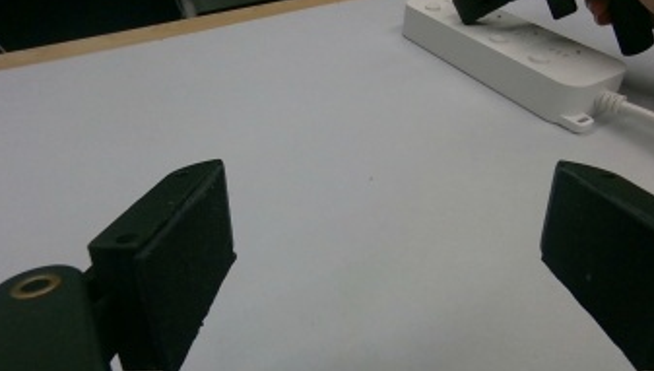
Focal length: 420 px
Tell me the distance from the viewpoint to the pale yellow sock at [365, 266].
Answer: This photo doesn't show any pale yellow sock.
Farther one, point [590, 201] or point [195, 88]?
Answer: point [195, 88]
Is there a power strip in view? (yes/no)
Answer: yes
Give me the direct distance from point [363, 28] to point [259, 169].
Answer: around 245 millimeters
